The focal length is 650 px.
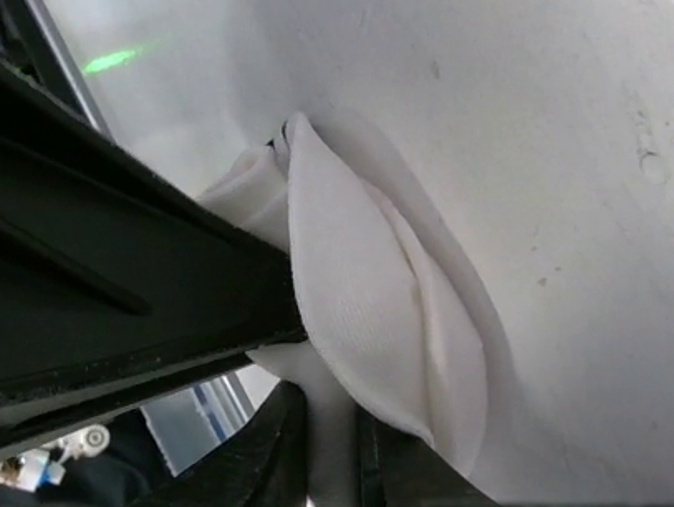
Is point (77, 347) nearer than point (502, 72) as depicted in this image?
No

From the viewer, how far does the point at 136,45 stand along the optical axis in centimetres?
21.4

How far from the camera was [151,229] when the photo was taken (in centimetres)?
12.1

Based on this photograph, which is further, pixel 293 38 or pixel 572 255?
pixel 293 38

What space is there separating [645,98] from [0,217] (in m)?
0.093

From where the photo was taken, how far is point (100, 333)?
0.355ft

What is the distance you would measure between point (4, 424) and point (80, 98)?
231 millimetres

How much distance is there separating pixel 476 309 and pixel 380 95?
0.039 meters

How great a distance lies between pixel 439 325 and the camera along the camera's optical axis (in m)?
0.111

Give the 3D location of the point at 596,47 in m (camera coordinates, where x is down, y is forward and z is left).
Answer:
(-0.022, 0.070, -0.028)

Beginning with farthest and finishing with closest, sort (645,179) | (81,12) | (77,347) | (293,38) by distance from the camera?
1. (81,12)
2. (293,38)
3. (77,347)
4. (645,179)

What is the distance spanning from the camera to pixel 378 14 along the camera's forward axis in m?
0.101

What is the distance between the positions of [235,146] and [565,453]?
0.114 meters

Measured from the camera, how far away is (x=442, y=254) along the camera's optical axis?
0.366 ft

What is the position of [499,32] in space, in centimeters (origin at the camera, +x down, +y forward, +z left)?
(-2.7, 8.2, -2.0)

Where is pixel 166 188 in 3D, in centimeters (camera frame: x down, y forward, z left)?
(-1.2, 12.1, 3.1)

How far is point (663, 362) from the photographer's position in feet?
0.255

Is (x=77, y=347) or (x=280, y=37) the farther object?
(x=280, y=37)

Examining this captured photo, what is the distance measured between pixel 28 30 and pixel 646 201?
33.5 cm

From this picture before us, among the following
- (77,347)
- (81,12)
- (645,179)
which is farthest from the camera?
(81,12)

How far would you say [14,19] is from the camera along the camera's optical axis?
33.9 cm

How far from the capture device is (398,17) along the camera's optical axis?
0.097 metres

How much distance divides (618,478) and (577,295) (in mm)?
30
